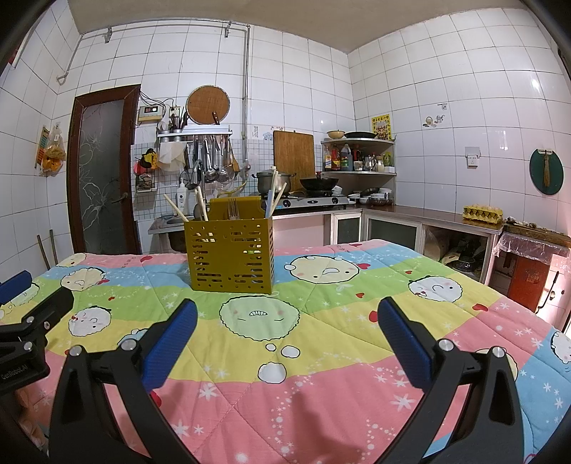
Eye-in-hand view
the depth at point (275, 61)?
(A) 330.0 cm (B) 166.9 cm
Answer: (B) 166.9 cm
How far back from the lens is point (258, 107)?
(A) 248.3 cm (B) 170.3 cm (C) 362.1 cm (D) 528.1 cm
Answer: (B) 170.3 cm
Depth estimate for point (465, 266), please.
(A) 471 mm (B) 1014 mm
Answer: (B) 1014 mm
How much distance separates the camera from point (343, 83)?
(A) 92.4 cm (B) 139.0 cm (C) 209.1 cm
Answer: (C) 209.1 cm
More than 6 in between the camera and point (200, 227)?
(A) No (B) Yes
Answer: (B) Yes
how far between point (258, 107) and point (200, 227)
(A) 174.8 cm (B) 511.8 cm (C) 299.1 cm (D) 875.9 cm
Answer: (A) 174.8 cm
